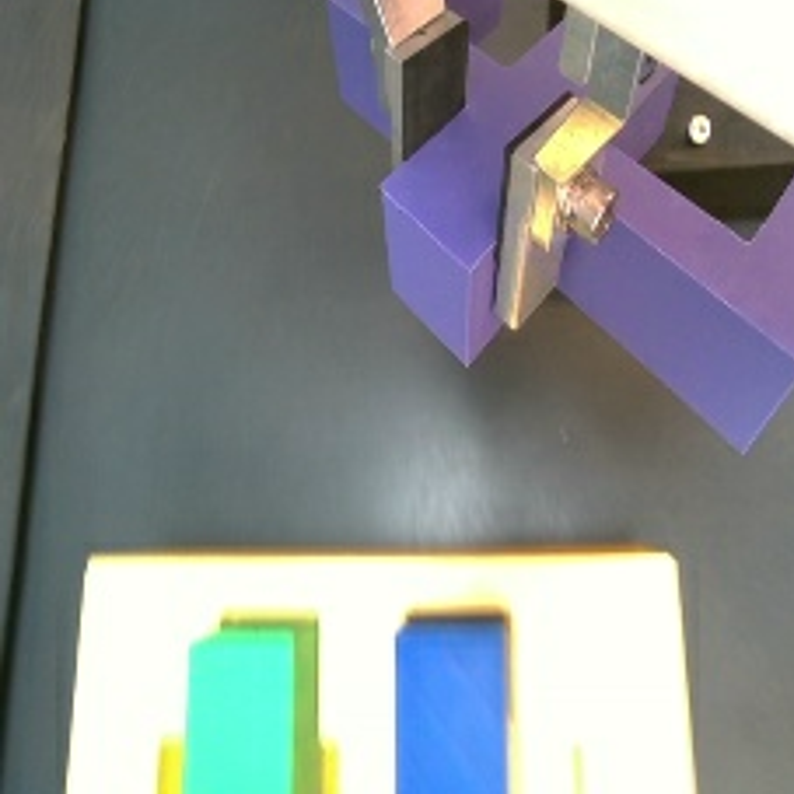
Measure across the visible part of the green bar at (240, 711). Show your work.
Actual span ≈ 3.5 cm
Edge pixels: (190, 711), (292, 711)
Span in the image = 292 − 190 = 102 px
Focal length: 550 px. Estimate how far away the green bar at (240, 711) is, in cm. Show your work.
Depth = focal length × actual span ÷ span in the image = 550 × 3.5 ÷ 102 = 18.9 cm
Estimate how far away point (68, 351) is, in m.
0.30
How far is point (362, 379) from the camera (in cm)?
27.8
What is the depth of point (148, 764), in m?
0.21
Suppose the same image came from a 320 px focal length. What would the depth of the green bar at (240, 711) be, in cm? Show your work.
Depth = focal length × actual span ÷ span in the image = 320 × 3.5 ÷ 102 = 11.0 cm
